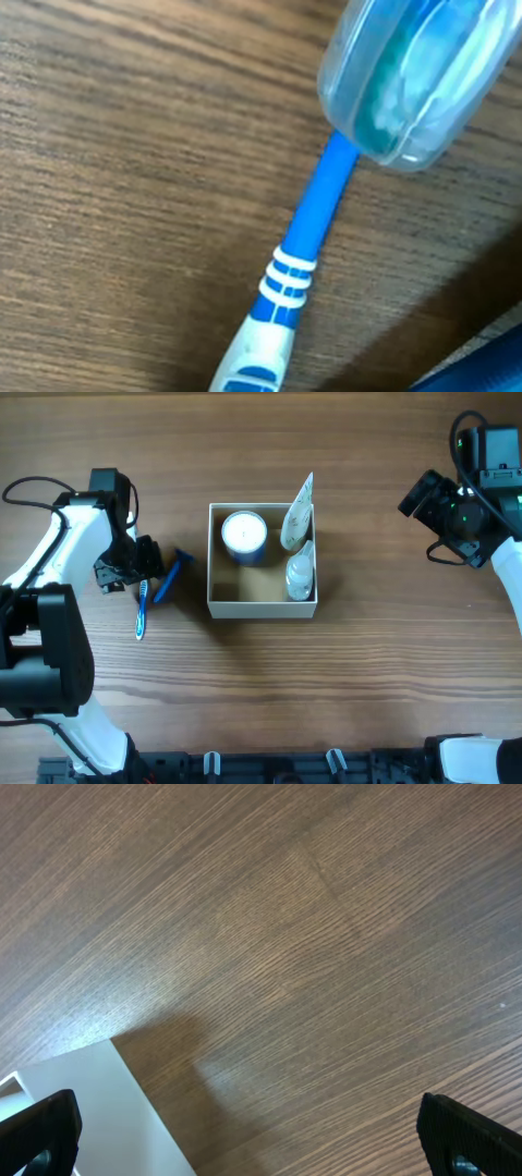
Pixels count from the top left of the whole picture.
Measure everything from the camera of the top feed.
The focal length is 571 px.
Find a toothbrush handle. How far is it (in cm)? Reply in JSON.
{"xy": [252, 384], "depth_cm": 11.8}
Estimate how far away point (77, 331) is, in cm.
12.0
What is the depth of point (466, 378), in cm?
11.4
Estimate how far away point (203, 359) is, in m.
0.124
